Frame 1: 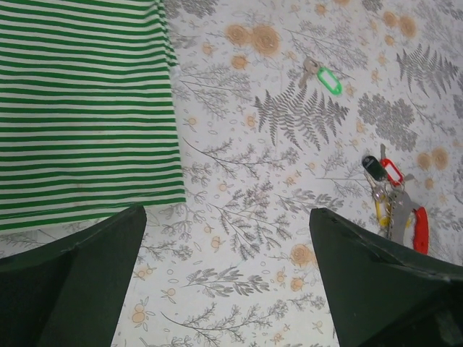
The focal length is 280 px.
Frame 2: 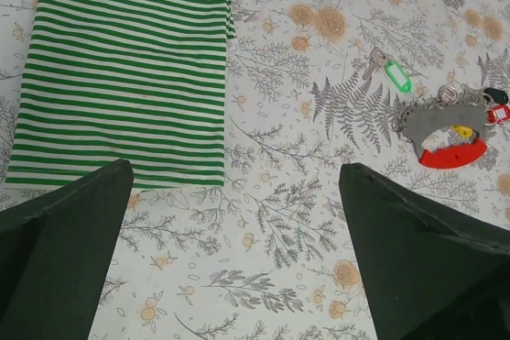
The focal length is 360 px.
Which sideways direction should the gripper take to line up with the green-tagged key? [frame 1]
right
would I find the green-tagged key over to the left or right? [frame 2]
right
